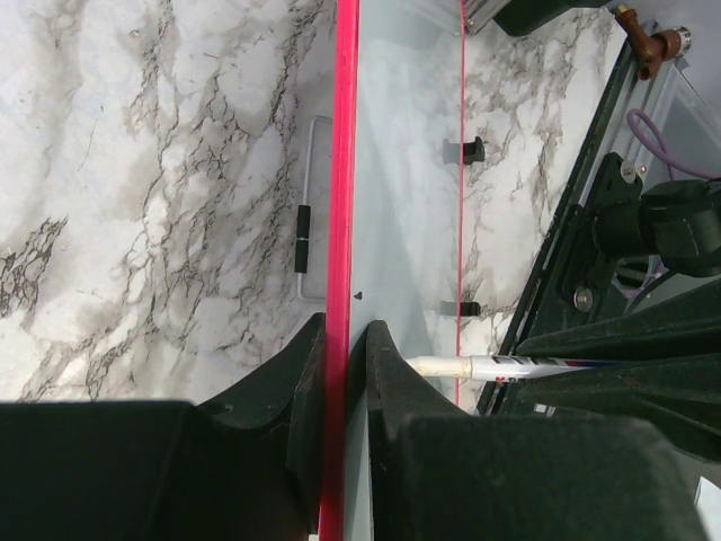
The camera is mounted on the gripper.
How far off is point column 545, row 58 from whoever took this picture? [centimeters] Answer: 49.9 cm
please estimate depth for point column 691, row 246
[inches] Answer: 15.8 in
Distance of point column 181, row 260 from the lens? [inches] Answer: 12.6 in
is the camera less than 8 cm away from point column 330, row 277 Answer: No
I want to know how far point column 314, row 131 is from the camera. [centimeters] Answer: 36.8 cm
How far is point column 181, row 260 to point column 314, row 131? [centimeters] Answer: 15.1 cm
